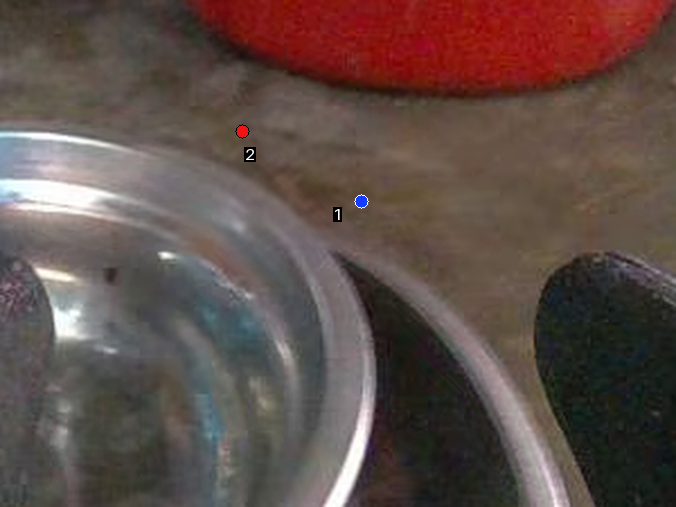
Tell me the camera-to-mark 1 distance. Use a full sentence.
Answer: Mark 1 is at a depth of 29.7 centimeters.
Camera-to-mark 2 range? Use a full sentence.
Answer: Relative to the camera, mark 2 sits at a depth of 32.7 centimeters.
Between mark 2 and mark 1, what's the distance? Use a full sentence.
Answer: The straight-line distance between mark 2 and mark 1 is 5.9 centimeters.
